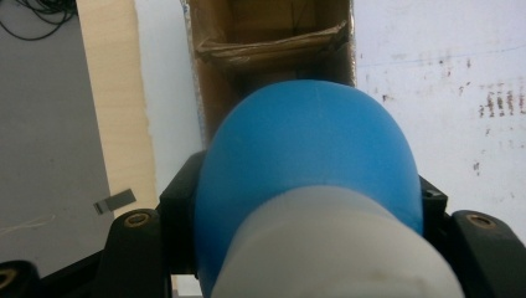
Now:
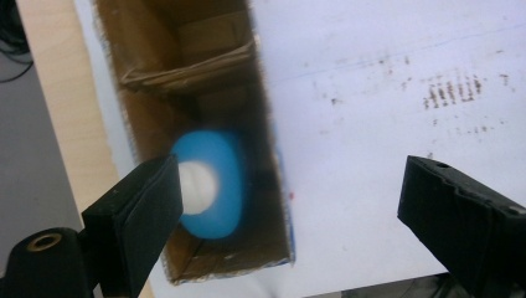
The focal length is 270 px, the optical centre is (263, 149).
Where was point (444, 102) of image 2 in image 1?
[501, 112]
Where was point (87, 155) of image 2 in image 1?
[123, 123]
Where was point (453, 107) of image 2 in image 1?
[510, 118]
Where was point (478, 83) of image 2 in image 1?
out of view
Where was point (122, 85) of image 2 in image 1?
[198, 53]
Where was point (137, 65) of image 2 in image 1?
[210, 34]
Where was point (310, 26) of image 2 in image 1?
[372, 16]
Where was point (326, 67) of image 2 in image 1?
[383, 61]
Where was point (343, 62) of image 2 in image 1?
[400, 58]
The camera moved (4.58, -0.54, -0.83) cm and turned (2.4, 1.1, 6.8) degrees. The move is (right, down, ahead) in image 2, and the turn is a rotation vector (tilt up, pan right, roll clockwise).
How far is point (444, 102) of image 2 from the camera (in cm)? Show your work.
Same point in image 1: (501, 112)
Lens distortion: small
Corrected for the turn = (501, 112) rotated by (-2.4, -1.1, -6.8) degrees = (485, 97)
Shift in x = 485 − 444 = 41 px
Pixels from centre = 485 − 263 = 222 px
Depth = (focal length × move right − pixels from centre × move ahead) / shift = (270 × 4.58 − 222 × (-0.83)) / 41 = (1236.6 − (-184.26)) / 41 = 1420.86 / 41 = 34.7 cm
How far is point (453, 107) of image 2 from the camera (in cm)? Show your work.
Same point in image 1: (510, 118)
Lens distortion: small
Corrected for the turn = (510, 118) rotated by (-2.4, -1.1, -6.8) degrees = (495, 102)
Shift in x = 495 − 453 = 42 px
Pixels from centre = 495 − 263 = 232 px
Depth = (focal length × move right − pixels from centre × move ahead) / shift = (270 × 4.58 − 232 × (-0.83)) / 42 = (1236.6 − (-192.56)) / 42 = 1429.16 / 42 = 34.0 cm
